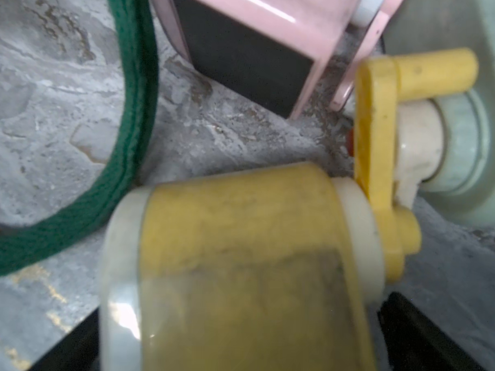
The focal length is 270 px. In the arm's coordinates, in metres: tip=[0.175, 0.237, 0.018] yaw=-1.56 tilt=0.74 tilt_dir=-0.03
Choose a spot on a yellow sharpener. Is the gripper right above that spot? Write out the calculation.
Yellow sharpener: at (238, 237)
Going straight down, the gripper lands at: (262, 313)
Offset right in the image ≈ -0.007 m
Offset up in the image ≈ 0.023 m
Image right, in the arm's axes = (cos(yaw), sin(yaw)) = (cos(-1.56), sin(-1.56)) = (0.011, -1.000)
Image up, in the arm's axes = (-sin(yaw), cos(yaw)) = (1.000, 0.011)
Move = offset right * image right + offset up * image up = -0.007 * (0.011, -1.000) + 0.023 * (1.000, 0.011) = (0.023, 0.007) m
Goal = tip + move = (0.175, 0.237) + (0.023, 0.007) = (0.198, 0.244) m
Length of the move = sqrt(0.023^2 + 0.007^2) = 0.024 m
Lined up (within 0.02 m)? 0.024 >= 0.02, so no
